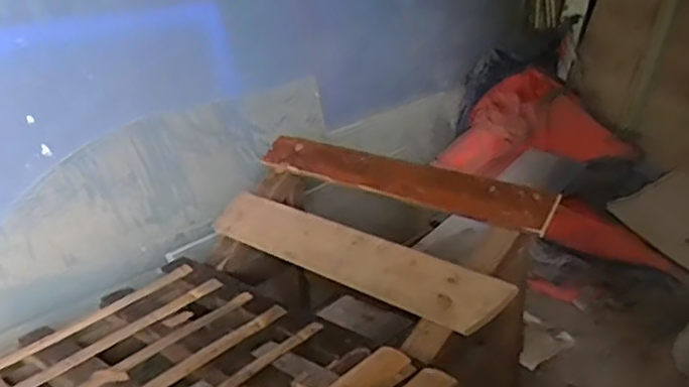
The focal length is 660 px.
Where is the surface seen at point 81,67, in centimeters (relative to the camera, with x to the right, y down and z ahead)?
(-56.3, -27.0, 140.5)

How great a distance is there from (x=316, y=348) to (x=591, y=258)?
1121mm

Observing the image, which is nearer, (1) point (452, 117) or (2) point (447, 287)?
(2) point (447, 287)

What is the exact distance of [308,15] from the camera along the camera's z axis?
177.7 cm

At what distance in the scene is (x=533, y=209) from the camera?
1046 millimetres

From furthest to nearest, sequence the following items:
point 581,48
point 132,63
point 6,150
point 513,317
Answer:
point 581,48, point 132,63, point 6,150, point 513,317

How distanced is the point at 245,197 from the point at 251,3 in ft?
1.950

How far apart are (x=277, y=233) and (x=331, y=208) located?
2.794ft

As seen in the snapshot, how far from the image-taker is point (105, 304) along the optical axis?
119.1cm

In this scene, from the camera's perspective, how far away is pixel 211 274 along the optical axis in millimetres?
1233

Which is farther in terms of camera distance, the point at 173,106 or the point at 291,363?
the point at 173,106

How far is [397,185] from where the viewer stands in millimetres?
1205

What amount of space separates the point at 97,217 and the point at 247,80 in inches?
20.79

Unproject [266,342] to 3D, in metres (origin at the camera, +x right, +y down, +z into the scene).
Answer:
(-0.128, 0.243, 1.076)

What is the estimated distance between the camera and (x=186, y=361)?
1003 mm

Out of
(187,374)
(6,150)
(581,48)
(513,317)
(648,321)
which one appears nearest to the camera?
(187,374)

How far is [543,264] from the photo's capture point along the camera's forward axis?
1.834m

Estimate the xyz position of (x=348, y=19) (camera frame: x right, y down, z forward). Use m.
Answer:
(0.010, -0.490, 1.853)

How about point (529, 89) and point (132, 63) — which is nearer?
point (132, 63)

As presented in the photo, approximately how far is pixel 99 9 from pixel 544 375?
4.062ft

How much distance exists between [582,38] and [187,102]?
1.299m

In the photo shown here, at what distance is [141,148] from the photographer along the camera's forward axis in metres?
1.526

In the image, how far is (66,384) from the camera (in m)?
1.000
